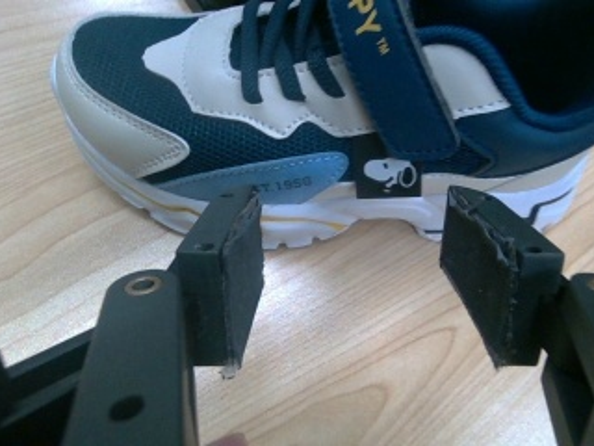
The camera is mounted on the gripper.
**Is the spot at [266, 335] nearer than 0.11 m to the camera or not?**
No.

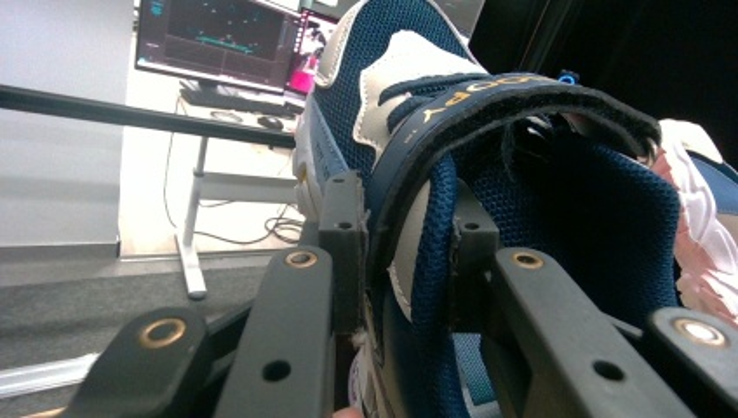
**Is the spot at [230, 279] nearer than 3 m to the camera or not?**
Yes.

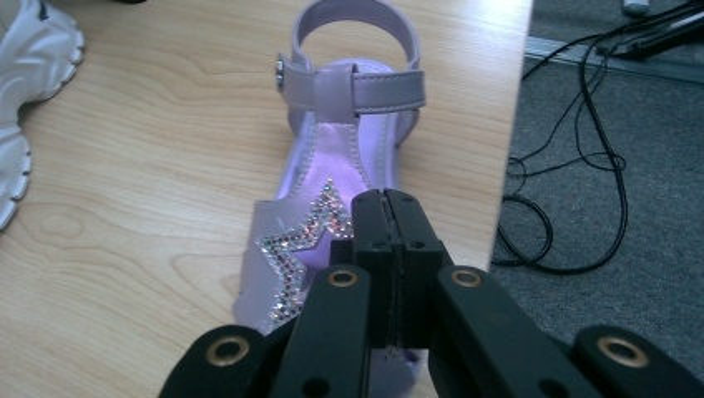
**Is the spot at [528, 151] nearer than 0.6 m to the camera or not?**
No.

